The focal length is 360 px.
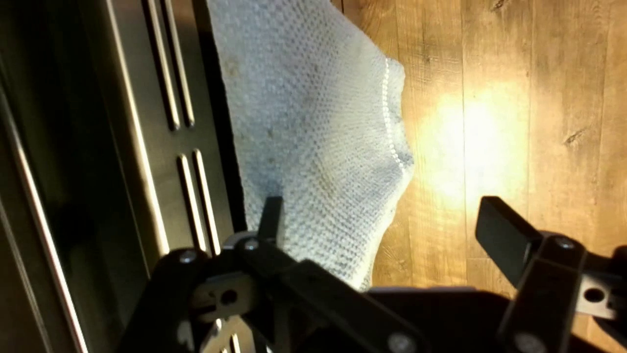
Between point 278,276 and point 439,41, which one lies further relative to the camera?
point 439,41

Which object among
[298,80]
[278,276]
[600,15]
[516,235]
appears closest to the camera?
[278,276]

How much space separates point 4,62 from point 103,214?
0.204 feet

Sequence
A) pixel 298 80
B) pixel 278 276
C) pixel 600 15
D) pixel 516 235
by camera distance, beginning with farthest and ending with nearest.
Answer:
pixel 600 15
pixel 298 80
pixel 516 235
pixel 278 276

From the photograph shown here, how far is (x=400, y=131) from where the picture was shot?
40.6 cm

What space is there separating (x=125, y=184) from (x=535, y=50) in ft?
3.197

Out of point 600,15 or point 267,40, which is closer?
point 267,40

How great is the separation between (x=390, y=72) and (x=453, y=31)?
631 mm

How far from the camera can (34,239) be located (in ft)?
0.414

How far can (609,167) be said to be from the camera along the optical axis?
2.885 feet

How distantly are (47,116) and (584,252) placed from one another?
0.610 feet

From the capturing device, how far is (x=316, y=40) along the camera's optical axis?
0.600ft

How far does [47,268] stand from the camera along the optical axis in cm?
12.9

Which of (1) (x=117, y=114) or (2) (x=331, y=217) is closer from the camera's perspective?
(1) (x=117, y=114)

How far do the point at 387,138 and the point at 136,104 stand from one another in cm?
25.6

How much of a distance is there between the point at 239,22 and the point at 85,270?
0.381ft

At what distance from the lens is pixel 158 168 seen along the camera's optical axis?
0.582 feet

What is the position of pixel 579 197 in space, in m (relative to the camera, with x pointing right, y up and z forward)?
(0.672, -0.052, 0.915)

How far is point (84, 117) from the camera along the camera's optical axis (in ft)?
0.461

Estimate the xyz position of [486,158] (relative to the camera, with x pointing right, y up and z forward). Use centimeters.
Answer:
(45.1, 5.1, 94.8)

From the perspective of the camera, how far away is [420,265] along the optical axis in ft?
3.542

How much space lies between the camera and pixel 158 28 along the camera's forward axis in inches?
7.10

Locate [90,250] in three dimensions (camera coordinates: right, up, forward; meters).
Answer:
(-0.088, -0.028, 0.140)
